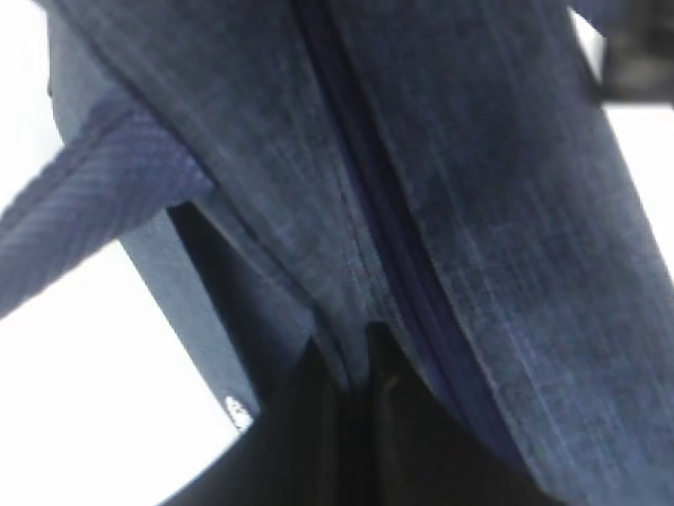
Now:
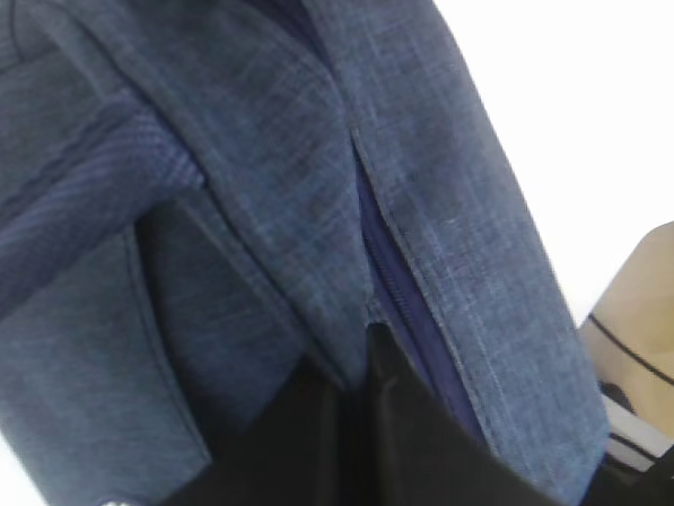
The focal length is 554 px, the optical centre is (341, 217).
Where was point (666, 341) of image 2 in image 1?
out of view
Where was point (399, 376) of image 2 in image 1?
on the gripper
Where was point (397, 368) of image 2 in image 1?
on the gripper
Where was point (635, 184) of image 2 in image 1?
out of view
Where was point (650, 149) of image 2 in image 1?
out of view
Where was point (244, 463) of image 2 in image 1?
on the gripper
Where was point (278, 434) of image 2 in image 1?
on the gripper
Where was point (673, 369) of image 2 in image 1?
out of view
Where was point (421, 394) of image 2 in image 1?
on the gripper
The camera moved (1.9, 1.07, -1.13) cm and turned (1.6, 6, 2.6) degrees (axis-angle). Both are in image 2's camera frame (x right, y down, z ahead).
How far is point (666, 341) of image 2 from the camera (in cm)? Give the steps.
In image 1: out of view, so can't triangulate
Estimated depth ≈ 135.7 cm
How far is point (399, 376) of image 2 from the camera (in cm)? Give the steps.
In image 1: it moves with the camera, so can't triangulate
Estimated depth ≈ 9.3 cm
